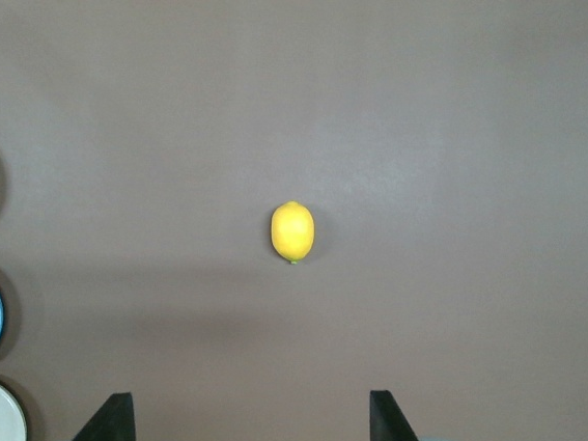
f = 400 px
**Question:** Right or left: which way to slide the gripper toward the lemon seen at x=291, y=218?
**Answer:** right

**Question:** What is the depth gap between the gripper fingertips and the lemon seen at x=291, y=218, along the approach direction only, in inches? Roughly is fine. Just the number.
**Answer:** 16

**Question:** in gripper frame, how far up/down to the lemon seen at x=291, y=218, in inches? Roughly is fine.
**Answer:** up: 2

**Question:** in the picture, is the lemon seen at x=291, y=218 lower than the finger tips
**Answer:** no

